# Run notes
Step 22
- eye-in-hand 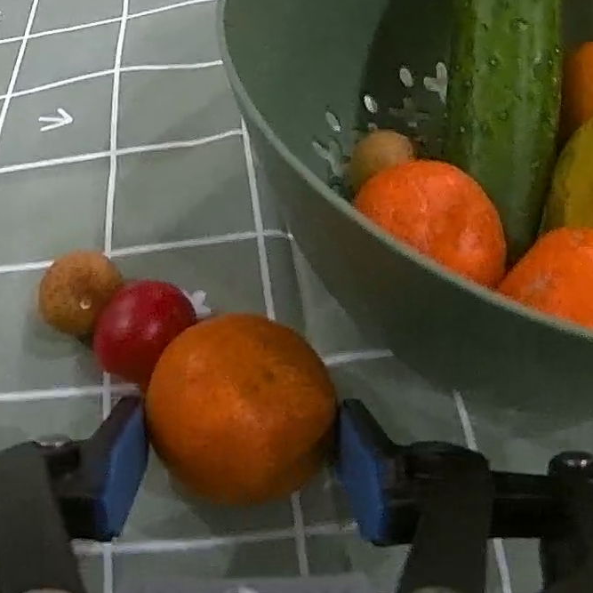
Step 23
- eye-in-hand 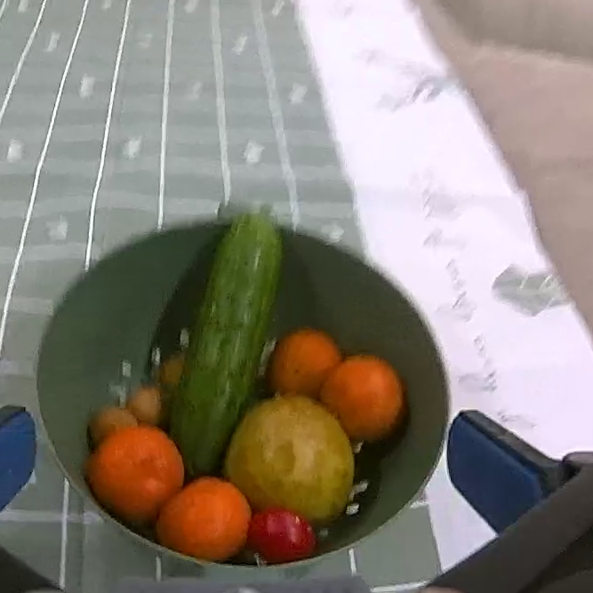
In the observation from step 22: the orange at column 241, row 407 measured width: 3.9 centimeters
